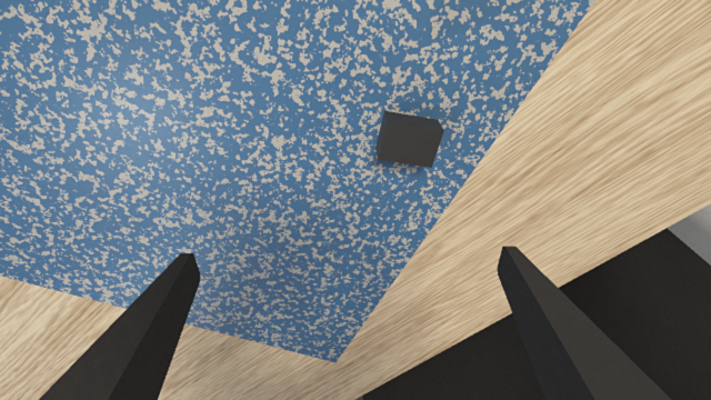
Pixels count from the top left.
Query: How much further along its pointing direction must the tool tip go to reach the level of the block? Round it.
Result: 11 centimetres
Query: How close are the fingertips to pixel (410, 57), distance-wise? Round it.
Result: 14 centimetres
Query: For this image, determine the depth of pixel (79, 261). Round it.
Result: 29 centimetres
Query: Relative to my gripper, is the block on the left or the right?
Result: right
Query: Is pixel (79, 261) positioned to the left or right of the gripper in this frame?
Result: left
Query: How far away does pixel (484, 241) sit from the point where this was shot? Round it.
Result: 30 centimetres
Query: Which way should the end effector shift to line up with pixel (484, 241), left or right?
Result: right
